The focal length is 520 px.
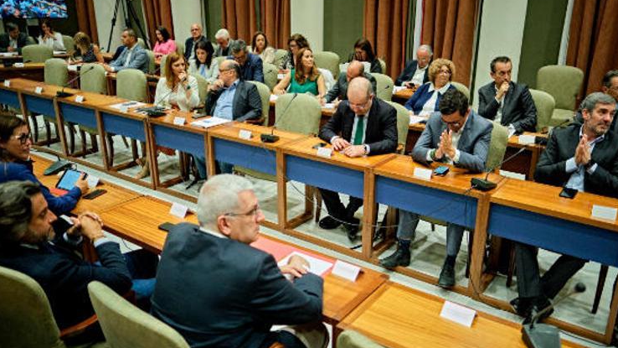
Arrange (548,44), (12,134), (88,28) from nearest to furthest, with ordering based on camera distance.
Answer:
(12,134) < (548,44) < (88,28)

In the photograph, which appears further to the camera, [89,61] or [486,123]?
[89,61]

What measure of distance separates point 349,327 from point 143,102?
156 inches

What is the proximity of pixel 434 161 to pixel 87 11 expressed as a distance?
9.56m

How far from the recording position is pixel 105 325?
153 centimetres

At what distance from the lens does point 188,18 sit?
9236 mm

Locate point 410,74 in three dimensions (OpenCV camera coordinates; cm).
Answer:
(119, -116, 602)

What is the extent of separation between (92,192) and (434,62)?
299cm

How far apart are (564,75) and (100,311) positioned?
5.16 m

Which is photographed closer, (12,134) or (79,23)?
(12,134)

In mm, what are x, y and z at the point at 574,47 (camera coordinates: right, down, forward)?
(2929, -1397, 5663)

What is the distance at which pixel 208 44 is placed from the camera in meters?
5.97

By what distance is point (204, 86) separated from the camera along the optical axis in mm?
5117

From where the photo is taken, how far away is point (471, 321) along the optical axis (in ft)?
5.54

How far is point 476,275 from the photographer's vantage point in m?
2.85

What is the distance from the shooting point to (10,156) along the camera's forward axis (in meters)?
2.67

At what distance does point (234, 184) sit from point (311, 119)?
2.36m

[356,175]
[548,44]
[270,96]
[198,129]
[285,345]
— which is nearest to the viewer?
[285,345]

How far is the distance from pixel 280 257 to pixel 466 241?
1.96 meters

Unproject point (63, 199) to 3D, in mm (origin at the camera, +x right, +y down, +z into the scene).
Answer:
(-1219, 125, 2614)

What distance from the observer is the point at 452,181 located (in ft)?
9.27

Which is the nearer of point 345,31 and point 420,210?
point 420,210

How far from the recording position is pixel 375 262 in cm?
331
